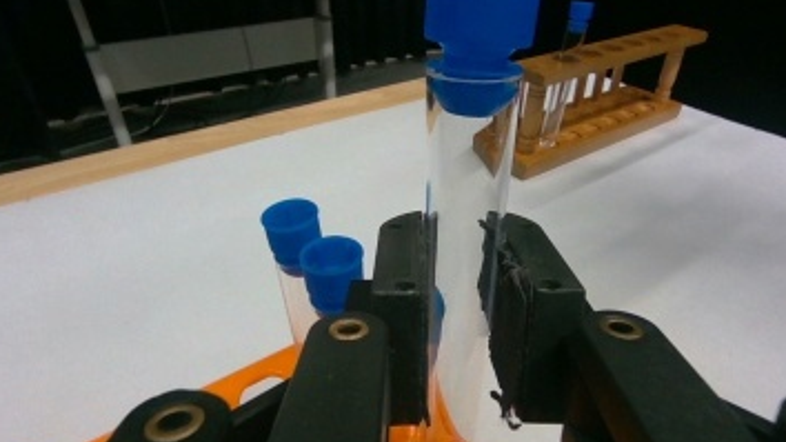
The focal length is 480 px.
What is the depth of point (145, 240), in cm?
31.6
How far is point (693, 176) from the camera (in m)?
0.41
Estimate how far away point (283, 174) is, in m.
0.39
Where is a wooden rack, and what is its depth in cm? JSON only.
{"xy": [616, 109], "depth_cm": 48.5}
